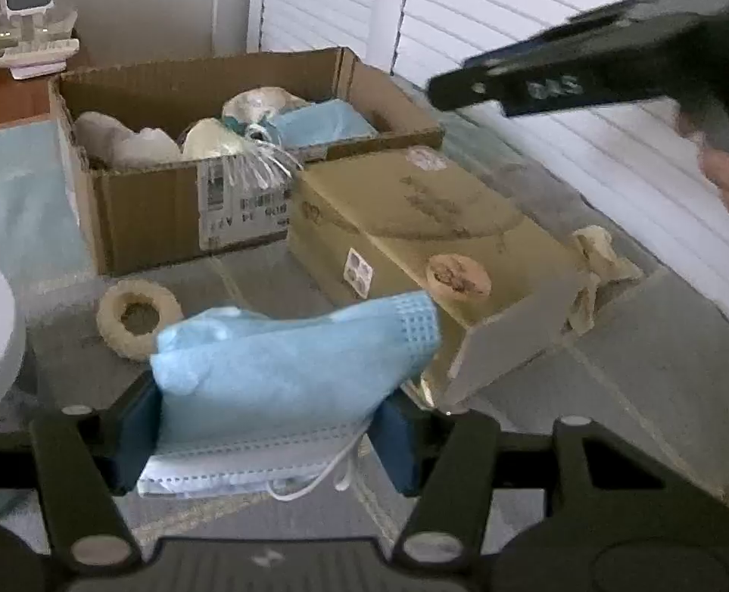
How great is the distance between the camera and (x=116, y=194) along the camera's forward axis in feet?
0.817

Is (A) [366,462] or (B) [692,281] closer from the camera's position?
(A) [366,462]

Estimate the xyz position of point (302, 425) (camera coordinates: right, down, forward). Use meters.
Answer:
(-0.014, 0.031, 0.132)

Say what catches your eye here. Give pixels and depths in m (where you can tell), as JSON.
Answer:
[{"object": "gold carton", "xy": [433, 235], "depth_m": 0.259}, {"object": "open cardboard box", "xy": [153, 204], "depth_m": 0.265}, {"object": "cream fabric ring", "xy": [138, 314]}, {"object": "blue mask", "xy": [323, 121], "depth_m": 0.332}]

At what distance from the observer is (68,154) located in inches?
10.65

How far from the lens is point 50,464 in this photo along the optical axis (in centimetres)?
7.4

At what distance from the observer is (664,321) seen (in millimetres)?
343

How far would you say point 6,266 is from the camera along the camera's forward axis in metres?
0.272

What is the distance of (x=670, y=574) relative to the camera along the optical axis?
5.5 centimetres

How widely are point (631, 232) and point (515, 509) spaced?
11.67 inches

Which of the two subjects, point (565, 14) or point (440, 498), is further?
point (565, 14)

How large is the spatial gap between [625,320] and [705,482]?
0.120 meters

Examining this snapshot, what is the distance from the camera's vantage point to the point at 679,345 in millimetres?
328

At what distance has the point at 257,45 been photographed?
95.5cm

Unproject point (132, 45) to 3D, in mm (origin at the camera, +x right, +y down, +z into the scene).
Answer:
(-408, -452, 881)

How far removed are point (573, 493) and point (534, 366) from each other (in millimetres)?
229

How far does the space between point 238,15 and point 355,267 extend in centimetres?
87.6

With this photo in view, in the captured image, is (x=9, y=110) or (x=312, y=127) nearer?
(x=312, y=127)
